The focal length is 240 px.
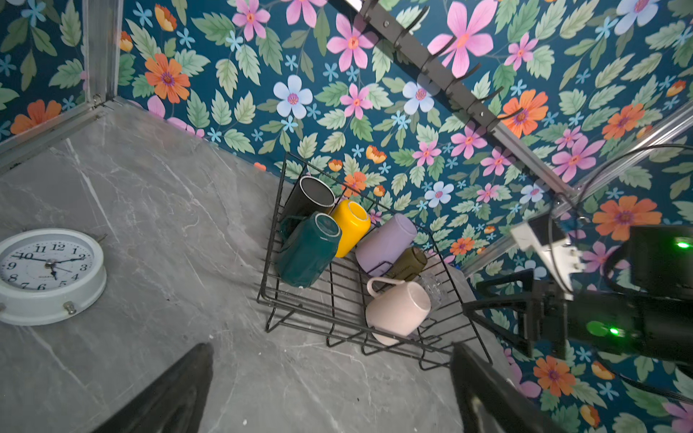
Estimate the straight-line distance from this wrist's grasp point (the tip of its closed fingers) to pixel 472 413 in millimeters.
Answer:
54

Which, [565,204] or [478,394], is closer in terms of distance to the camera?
[478,394]

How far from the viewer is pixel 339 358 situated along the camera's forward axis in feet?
1.341

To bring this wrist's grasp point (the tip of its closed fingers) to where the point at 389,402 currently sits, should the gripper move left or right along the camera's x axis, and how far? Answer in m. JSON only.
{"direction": "right", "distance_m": 0.098}

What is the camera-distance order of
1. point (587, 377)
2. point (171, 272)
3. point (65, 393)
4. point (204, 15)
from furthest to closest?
point (587, 377), point (204, 15), point (171, 272), point (65, 393)

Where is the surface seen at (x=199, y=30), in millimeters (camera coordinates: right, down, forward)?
(-263, -348, 477)

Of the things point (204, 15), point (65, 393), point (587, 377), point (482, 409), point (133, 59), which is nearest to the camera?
point (482, 409)

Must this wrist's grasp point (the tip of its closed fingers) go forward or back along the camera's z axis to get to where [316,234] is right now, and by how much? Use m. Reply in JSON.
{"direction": "forward", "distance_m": 0.272}

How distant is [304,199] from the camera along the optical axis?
0.441m

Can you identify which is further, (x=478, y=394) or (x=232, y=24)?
(x=232, y=24)

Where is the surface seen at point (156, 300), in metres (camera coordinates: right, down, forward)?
(-0.230, 0.099, 0.316)

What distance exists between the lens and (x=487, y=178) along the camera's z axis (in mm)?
722

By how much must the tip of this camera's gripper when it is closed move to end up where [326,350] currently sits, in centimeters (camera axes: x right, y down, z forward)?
(-1.0, 15.4, 31.0)

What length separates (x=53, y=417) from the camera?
0.706 ft

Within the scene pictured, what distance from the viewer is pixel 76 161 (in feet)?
1.228

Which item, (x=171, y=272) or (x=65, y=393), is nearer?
(x=65, y=393)

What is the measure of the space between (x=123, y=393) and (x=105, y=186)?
0.933 ft

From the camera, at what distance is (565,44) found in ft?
1.671

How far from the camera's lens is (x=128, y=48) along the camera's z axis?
0.489 meters

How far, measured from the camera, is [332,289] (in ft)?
1.540

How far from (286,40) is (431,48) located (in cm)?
30.2

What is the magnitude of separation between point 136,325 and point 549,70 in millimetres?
874

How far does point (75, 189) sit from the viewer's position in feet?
1.141

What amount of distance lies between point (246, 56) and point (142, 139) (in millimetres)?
261

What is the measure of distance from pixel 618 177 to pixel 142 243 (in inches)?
44.94

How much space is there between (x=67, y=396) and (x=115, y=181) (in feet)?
0.932

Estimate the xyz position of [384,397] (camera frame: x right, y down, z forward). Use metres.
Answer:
(0.089, 0.283, 0.410)
